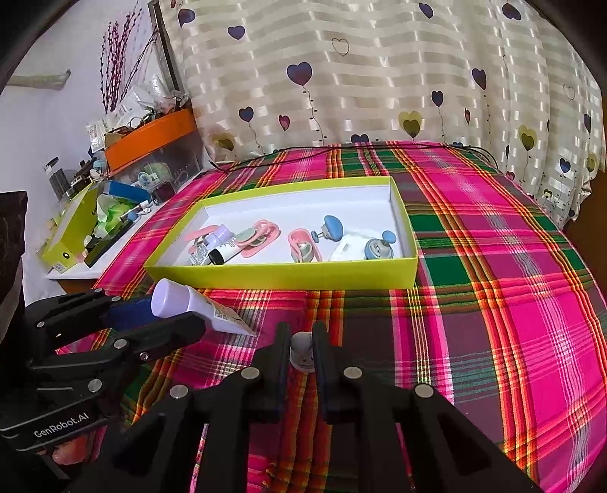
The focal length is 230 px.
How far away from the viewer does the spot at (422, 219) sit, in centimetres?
24.6 centimetres
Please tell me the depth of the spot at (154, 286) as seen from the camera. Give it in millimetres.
258 millimetres
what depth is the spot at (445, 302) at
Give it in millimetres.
161 millimetres
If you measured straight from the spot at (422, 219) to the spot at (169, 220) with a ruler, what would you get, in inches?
17.5 inches
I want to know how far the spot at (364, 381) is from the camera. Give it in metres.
0.075 metres
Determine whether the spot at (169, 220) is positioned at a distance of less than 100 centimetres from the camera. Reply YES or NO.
YES
